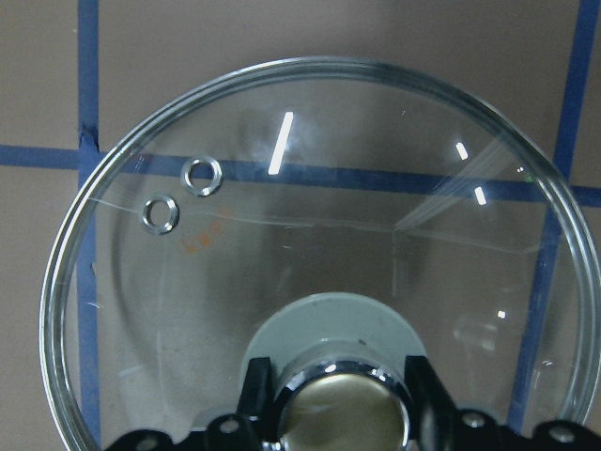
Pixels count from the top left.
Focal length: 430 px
Q: Length of the straight line joining the spot at (101,250) and the spot at (368,390)? (Unit: centimeters)
A: 15.7
Q: How much distance lies between the spot at (23,34) and the spot at (407,155), point to point? (Unit: centimeters)
A: 19.4
Q: camera to the spot at (101,250) distance pls
(Unit: centimeters)
A: 22.2
Q: Is the spot at (526,56) out past 50 centimetres from the camera? Write 1 for yes and 0 for no.
A: 0
Q: what depth is the spot at (23,34) at
(Unit: centimeters)
A: 20.6
Q: Which object has the greater depth, the spot at (94,31) or the spot at (368,390)?
A: spot at (94,31)
